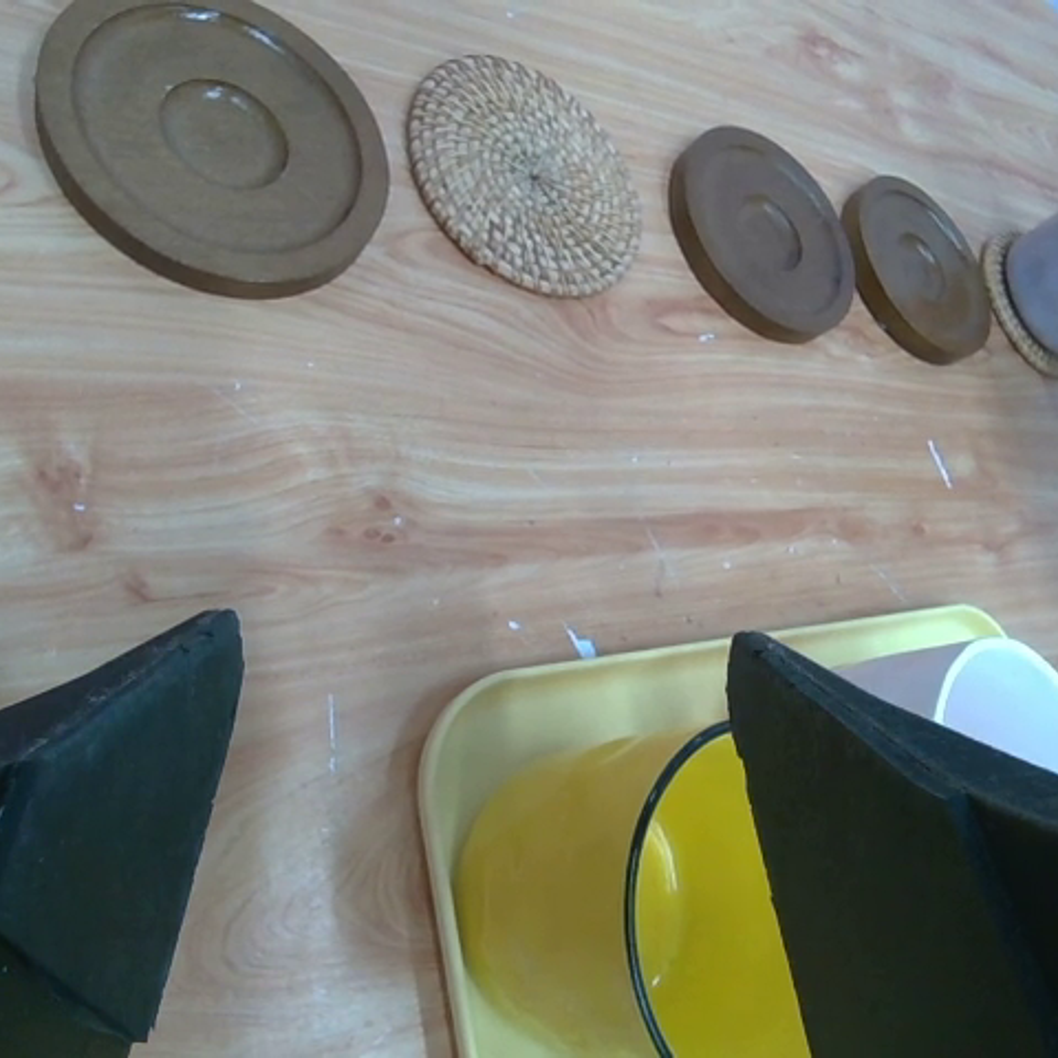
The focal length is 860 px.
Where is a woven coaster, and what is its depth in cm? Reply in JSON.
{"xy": [519, 170], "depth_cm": 33.7}
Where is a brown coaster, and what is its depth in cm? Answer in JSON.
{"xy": [203, 133], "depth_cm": 27.1}
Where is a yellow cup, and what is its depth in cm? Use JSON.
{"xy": [616, 915], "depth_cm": 17.7}
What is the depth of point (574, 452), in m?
0.317
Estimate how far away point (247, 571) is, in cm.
24.4
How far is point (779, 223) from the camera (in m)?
0.411
